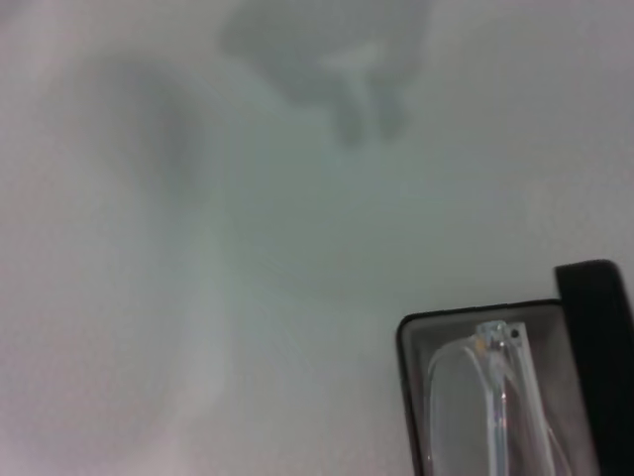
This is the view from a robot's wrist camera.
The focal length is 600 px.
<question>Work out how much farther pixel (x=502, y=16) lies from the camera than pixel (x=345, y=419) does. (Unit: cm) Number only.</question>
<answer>5.3</answer>
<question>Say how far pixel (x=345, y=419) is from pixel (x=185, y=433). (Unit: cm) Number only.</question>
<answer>6.4</answer>
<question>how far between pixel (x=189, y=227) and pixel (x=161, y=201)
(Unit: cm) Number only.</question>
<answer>1.8</answer>
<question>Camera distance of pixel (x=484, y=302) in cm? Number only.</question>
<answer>25.6</answer>
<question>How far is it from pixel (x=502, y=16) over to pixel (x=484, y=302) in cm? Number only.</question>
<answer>14.3</answer>
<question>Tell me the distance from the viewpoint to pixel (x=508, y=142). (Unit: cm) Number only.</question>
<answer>27.8</answer>
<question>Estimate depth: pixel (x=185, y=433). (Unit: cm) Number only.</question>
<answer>24.1</answer>
